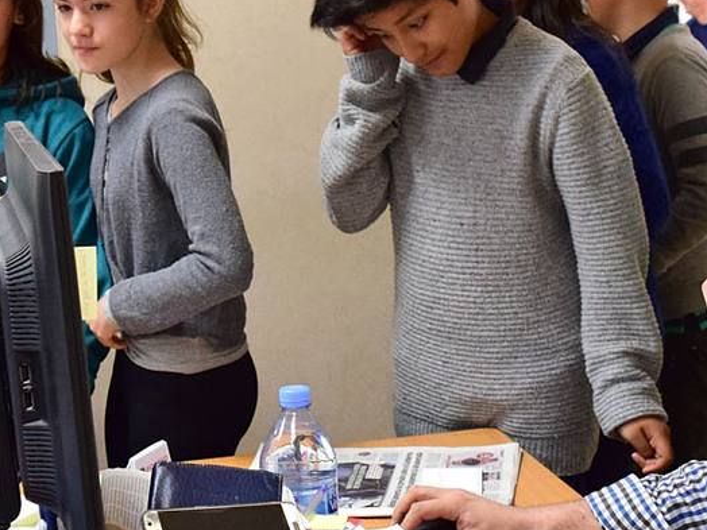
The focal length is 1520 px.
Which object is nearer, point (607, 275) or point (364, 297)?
point (607, 275)

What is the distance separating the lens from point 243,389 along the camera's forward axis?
8.04ft

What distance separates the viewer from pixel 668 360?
287 cm

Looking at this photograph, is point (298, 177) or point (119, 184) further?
point (298, 177)

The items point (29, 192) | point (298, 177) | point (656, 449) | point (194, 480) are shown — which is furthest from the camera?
point (298, 177)

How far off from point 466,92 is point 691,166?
86cm

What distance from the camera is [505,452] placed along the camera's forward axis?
212 centimetres

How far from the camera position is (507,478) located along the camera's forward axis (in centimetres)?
203

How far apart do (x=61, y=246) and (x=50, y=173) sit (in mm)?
50

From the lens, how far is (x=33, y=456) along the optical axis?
1150 mm

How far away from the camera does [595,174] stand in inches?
86.2

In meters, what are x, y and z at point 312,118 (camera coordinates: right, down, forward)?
(-0.10, -0.34, 3.53)

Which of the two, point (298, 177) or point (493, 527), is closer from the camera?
point (493, 527)

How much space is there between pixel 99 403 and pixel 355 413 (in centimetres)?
62

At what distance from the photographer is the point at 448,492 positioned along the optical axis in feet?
5.88

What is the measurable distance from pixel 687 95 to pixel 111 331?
1326 millimetres

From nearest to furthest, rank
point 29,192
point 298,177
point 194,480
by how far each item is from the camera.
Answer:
1. point 29,192
2. point 194,480
3. point 298,177

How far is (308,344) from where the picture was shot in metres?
3.60

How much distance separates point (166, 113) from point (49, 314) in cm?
129

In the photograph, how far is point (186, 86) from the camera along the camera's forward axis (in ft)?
7.76

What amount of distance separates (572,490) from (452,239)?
1.42 feet

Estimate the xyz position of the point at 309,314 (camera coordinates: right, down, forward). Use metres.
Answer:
(-0.10, 0.12, 3.59)

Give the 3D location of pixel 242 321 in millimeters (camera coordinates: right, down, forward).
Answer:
(-179, 91, 2435)
